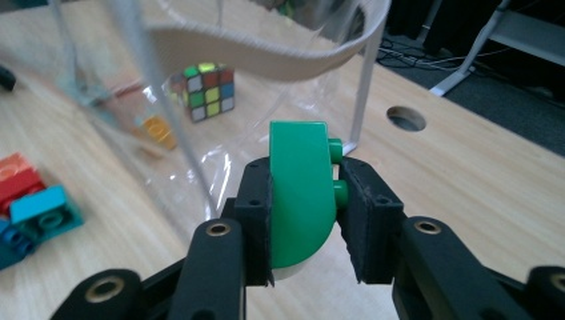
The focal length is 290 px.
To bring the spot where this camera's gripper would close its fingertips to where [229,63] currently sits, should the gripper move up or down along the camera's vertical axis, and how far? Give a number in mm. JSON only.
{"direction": "up", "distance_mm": 48}

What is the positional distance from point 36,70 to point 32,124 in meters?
0.110

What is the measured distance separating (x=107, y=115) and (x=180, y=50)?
0.830 feet

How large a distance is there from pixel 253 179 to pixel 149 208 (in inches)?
7.58

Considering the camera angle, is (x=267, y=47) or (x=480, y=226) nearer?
(x=267, y=47)

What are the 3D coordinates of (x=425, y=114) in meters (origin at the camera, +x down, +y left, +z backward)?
(-0.059, -0.185, -0.373)

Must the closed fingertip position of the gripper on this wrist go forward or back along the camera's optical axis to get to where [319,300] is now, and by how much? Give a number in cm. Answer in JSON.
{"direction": "forward", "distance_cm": 9.7}

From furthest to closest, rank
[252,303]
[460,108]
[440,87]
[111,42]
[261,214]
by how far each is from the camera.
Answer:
[440,87], [111,42], [460,108], [252,303], [261,214]

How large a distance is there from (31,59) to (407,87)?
1.653ft

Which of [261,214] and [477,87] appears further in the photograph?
[477,87]

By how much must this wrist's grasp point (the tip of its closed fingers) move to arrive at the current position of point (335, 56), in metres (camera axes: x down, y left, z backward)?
(-0.055, -0.016, -0.024)

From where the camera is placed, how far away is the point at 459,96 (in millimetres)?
1575

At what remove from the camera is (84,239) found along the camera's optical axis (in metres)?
0.223

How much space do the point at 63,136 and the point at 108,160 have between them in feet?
0.205

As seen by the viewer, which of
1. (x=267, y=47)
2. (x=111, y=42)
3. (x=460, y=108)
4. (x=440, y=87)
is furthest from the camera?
(x=440, y=87)

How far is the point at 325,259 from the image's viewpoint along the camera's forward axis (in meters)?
0.231

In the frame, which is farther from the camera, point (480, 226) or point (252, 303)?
point (480, 226)

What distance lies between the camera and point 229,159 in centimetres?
29.0

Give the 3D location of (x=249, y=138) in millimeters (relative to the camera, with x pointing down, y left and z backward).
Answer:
(-24, 35, -312)

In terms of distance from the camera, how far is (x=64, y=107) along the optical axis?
32.0 centimetres

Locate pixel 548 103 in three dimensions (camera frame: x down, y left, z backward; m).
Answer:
(-0.317, -1.491, -1.615)

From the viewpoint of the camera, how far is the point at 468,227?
26.4 cm

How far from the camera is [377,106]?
14.76 inches

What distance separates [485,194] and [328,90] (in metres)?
0.215

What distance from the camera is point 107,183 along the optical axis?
0.846ft

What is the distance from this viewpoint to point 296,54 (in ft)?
0.407

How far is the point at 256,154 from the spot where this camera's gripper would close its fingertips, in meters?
0.189
